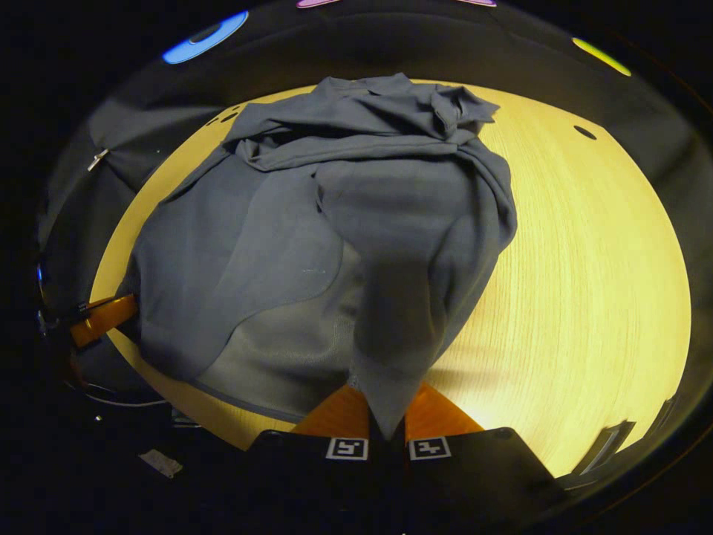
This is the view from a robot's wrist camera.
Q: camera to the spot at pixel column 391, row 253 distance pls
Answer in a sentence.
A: The camera's distance to the spot at pixel column 391, row 253 comes out to 16.0 cm.
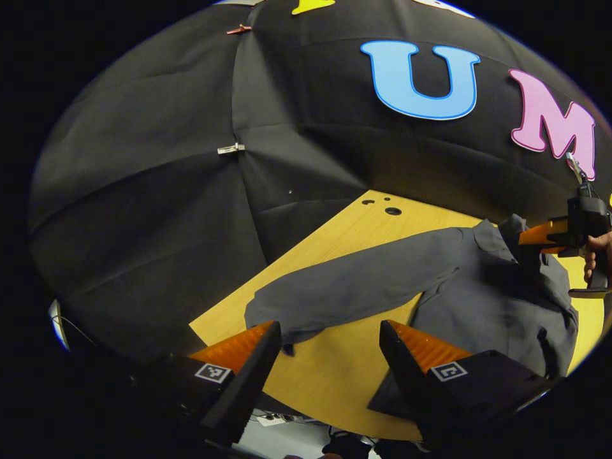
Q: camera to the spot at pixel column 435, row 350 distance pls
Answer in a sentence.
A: The camera's distance to the spot at pixel column 435, row 350 comes out to 8.2 cm.
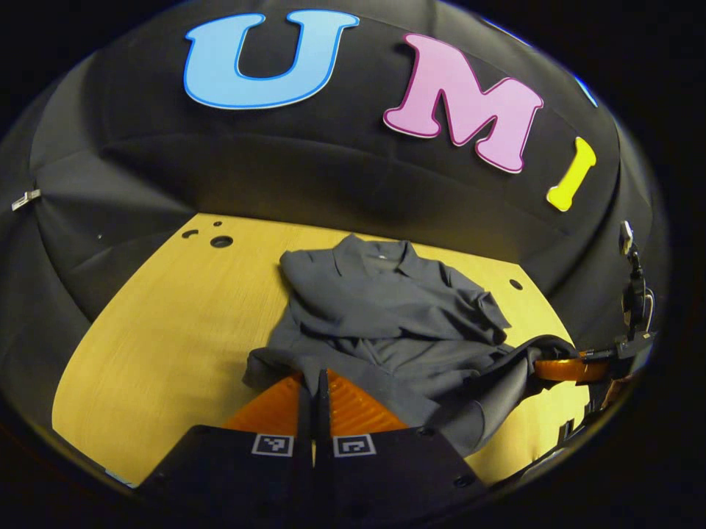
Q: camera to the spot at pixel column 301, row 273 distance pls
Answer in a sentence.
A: The camera's distance to the spot at pixel column 301, row 273 comes out to 38.7 cm.
